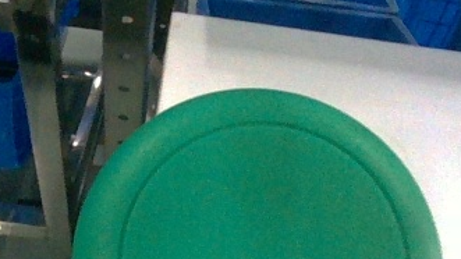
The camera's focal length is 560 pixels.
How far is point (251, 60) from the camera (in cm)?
41.5
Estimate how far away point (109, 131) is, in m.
0.720
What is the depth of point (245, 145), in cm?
6.4
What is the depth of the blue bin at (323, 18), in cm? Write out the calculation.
Actual span ≈ 35.3 cm
Endpoints: (198, 0), (406, 30)
Span in pixels = sqrt((406 - 198)^2 + (30 - 0)^2) = 210 px
Depth = focal length * actual span / span in pixels = 560 * 35.3 / 210 = 94.1 cm
